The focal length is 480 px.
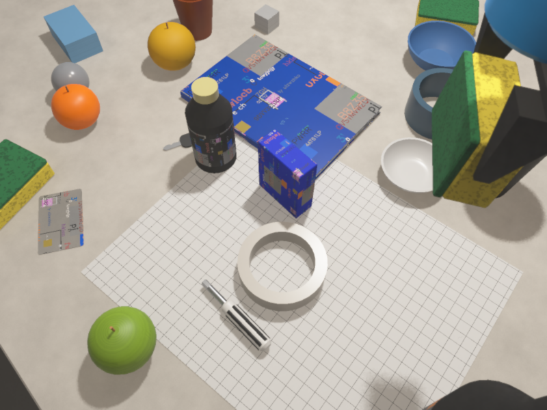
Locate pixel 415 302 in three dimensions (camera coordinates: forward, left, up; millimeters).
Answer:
(543, -162, -111)

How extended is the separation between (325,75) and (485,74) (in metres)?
0.42

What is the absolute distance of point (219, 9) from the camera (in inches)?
32.28

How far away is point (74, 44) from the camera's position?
28.53 inches

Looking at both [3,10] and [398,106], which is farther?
[3,10]

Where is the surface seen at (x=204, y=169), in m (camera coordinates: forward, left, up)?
(0.636, 0.093, 0.047)

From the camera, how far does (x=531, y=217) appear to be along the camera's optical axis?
1.982 feet

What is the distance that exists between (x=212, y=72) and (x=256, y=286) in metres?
0.36

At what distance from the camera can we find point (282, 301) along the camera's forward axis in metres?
0.52

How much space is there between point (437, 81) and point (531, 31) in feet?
1.56

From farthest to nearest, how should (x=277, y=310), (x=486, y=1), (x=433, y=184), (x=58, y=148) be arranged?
1. (x=58, y=148)
2. (x=277, y=310)
3. (x=433, y=184)
4. (x=486, y=1)

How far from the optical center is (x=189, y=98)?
2.277 feet

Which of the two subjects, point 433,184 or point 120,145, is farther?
point 120,145

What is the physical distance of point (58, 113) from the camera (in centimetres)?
63.5

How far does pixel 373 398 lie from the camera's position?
0.49 m

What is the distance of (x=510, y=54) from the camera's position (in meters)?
0.76

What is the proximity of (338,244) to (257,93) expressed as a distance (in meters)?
0.26
